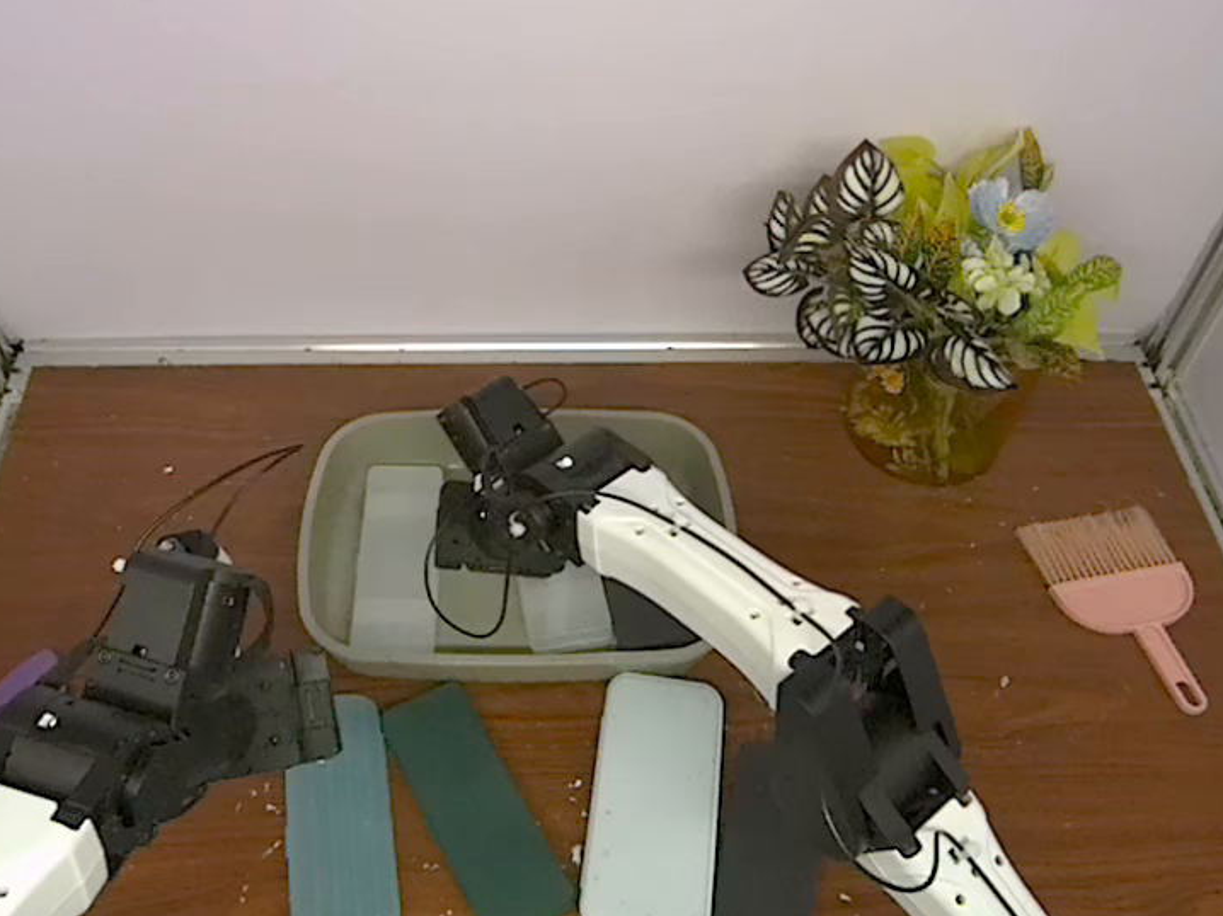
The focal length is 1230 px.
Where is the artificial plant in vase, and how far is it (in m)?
(944, 290), 0.931 m
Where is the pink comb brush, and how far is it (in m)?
(1113, 572), 1.062 m
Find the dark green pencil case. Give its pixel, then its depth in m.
(503, 867), 0.899 m
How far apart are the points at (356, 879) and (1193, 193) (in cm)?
92.6
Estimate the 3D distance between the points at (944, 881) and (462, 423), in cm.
41.7
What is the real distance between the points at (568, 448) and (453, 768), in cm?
27.9
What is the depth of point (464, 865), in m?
0.898
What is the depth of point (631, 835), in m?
0.889
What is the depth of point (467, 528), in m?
0.959
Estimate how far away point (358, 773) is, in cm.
93.2
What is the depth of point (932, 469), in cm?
111.3
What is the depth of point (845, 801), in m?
0.660
